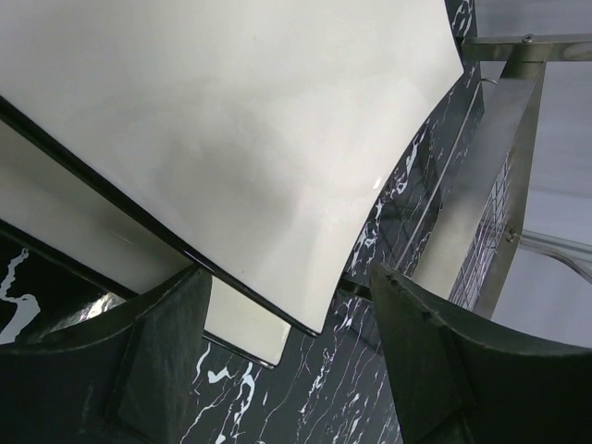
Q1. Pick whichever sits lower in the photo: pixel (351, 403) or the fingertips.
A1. pixel (351, 403)

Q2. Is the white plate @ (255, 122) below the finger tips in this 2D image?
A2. no

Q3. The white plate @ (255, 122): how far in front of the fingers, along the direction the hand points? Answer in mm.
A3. 45 mm

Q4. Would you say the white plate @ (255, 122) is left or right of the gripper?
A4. left

